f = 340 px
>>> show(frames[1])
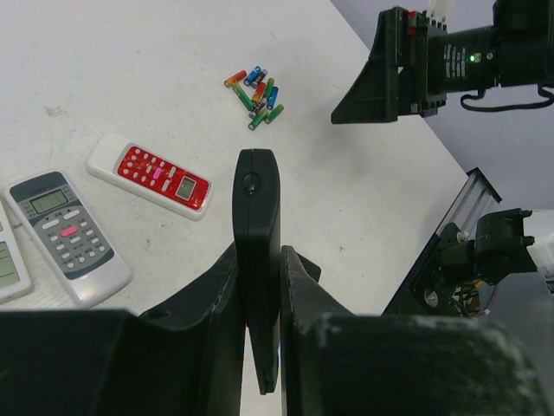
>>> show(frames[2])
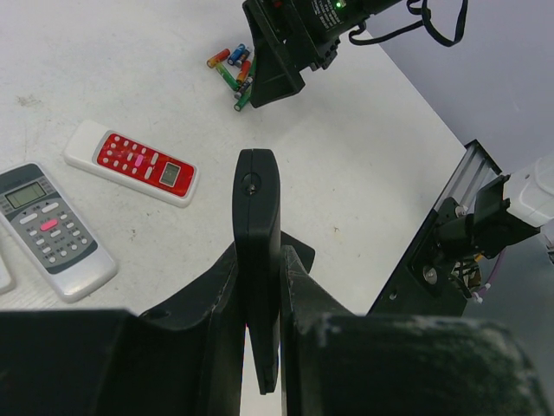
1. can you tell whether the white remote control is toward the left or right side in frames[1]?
left
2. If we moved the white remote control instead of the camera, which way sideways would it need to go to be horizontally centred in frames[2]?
right
